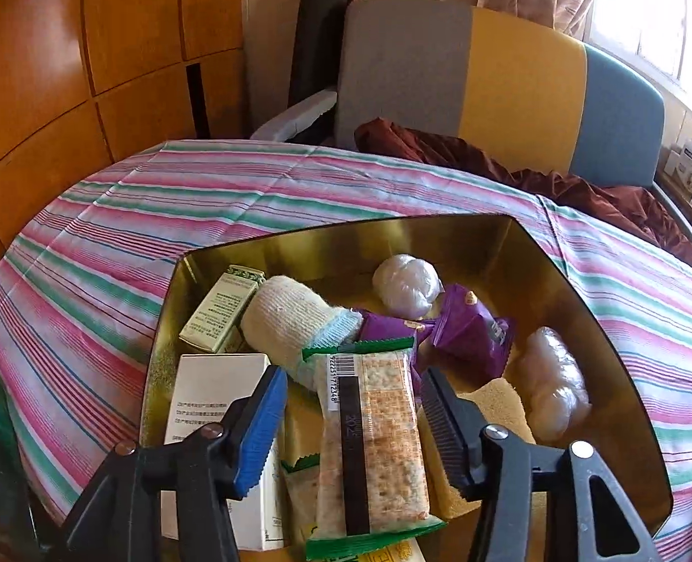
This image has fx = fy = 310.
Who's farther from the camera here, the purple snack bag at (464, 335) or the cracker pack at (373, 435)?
the purple snack bag
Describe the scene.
A gold container holds a mix of small items, including packaged snacks, cartons, purple-wrapped items and a rolled-up fabric bundle. It sits on a striped cloth, with a dark two-fingered gripper reaching in. Behind it are a multicoloured chair back, wood panelling and a bright window.
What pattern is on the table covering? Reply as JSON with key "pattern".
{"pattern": "stripes"}
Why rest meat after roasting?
Resting lets the juices settle back through the meat so fewer run out when it's carved.
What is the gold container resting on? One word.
Tablecloth
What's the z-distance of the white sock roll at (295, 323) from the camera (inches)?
approximately 6.7 in
